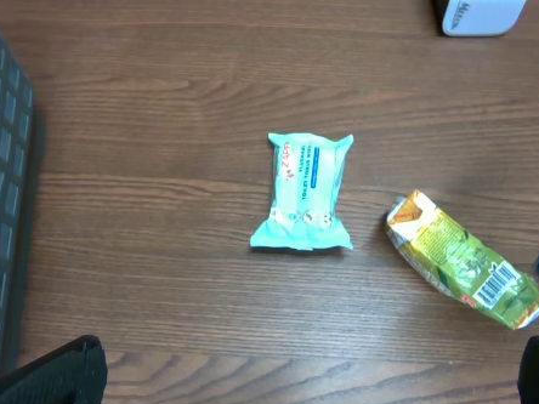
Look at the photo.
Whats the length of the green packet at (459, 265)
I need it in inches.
Best guess, 5.4 inches.
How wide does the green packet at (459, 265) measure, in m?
Roughly 0.050 meters.
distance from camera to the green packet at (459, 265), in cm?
Roughly 30.9 centimeters from the viewpoint.
